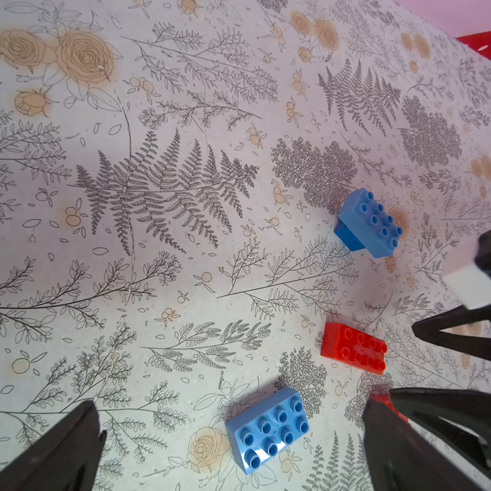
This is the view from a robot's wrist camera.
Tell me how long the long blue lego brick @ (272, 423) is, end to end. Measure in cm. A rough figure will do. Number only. 6
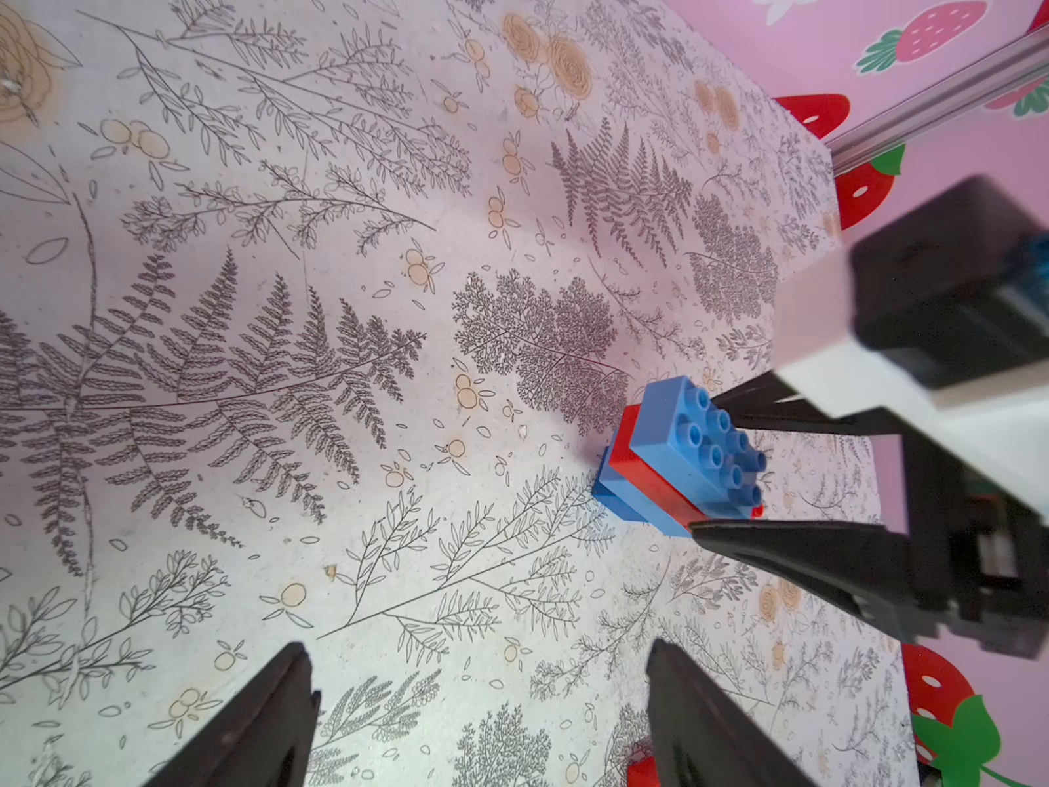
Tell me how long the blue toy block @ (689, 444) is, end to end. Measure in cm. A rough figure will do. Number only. 7
